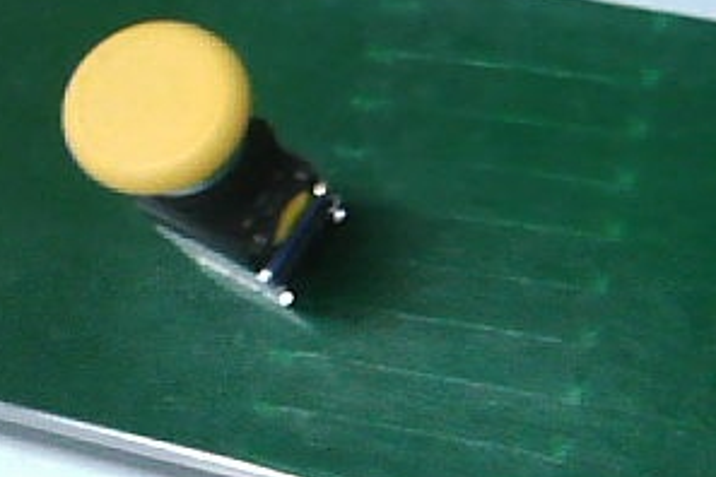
(1) Would the yellow button at (155, 102) go between two walls 0.02 m apart?
Solution: No
(2) what is distance of the yellow button at (155, 102) to the camera
Solution: 0.240 m
